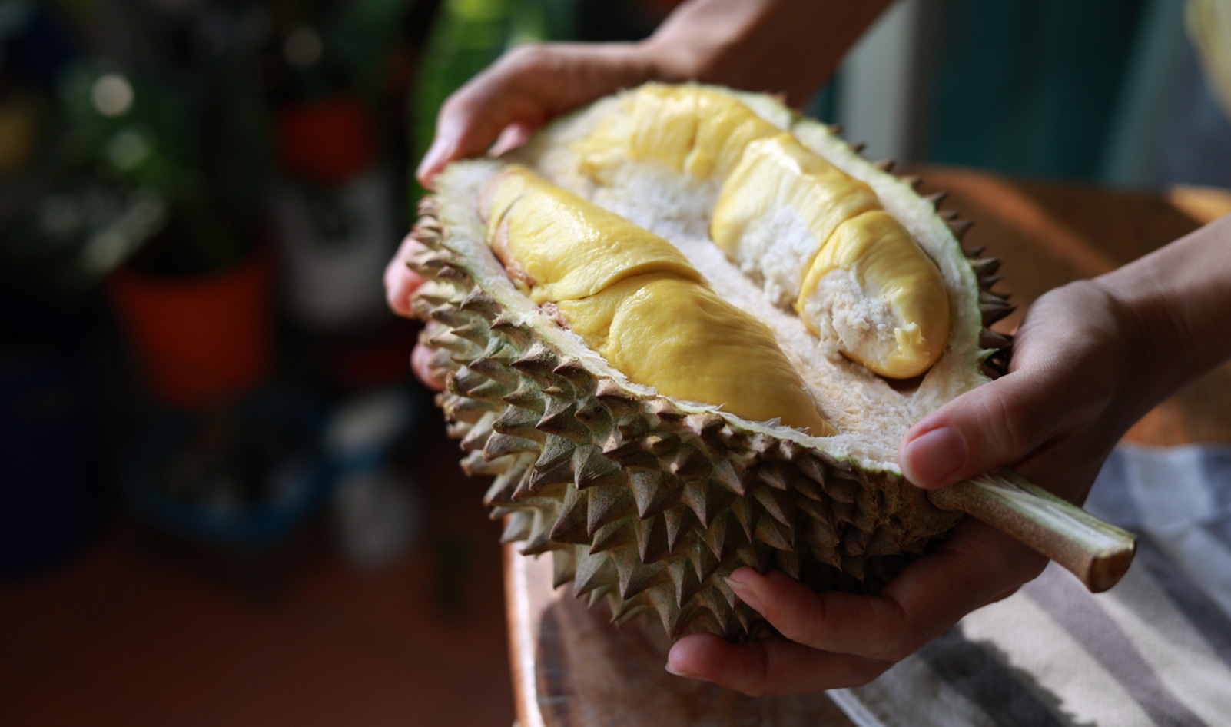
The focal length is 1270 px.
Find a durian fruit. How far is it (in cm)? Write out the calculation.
Position in the image: (711, 354)
Edge pixels: (421, 212), (1130, 556)
Size in the image = √((1130 − 421)² + (556 − 212)²) = 788 px
Real size ≈ 24.0 cm
Distance = focal length × real size / size in the image = 1270 × 24.0 / 788 = 38.7 cm
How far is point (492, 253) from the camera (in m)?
0.417
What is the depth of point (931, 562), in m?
0.370
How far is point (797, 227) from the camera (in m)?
0.414
